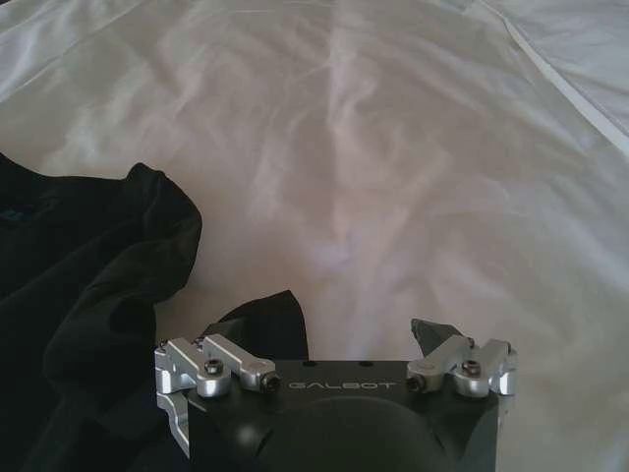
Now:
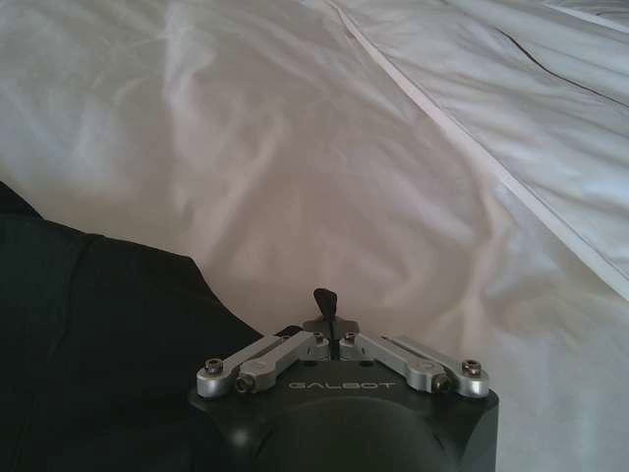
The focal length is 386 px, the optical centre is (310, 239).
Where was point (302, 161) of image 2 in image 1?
[461, 199]
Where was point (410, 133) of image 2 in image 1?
[587, 166]
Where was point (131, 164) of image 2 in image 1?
[300, 194]
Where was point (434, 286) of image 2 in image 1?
[612, 357]
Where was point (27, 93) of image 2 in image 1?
[222, 128]
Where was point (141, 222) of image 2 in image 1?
[308, 251]
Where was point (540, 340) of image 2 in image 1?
out of view
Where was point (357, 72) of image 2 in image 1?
[524, 93]
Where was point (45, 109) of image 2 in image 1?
[235, 142]
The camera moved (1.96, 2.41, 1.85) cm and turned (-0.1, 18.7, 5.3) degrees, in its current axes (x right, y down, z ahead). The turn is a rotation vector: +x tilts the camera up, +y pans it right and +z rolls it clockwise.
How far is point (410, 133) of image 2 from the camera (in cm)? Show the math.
In image 1: (587, 166)
Lens distortion: small
Without the rotation = (587, 166) rotated by (0.1, -18.7, -5.3) degrees = (422, 160)
Disparity in y = 160 - 133 = 27 px
Pixels from centre = 160 - 239 = -79 px
Depth = (focal length * move down - pixels from centre * move ahead) / disparity = (386 * 2.41 - (-79) * 1.85) / 27 = (930.26 - (-146.15)) / 27 = 1076.41 / 27 = 39.9 cm
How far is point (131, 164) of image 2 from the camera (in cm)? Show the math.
In image 1: (300, 194)
Lens distortion: small
Without the rotation = (300, 194) rotated by (0.1, -18.7, -5.3) degrees = (164, 198)
Disparity in y = 198 - 164 = 34 px
Pixels from centre = 198 - 239 = -41 px
Depth = (focal length * move down - pixels from centre * move ahead) / disparity = (386 * 2.41 - (-41) * 1.85) / 34 = (930.26 - (-75.85)) / 34 = 1006.11 / 34 = 29.6 cm
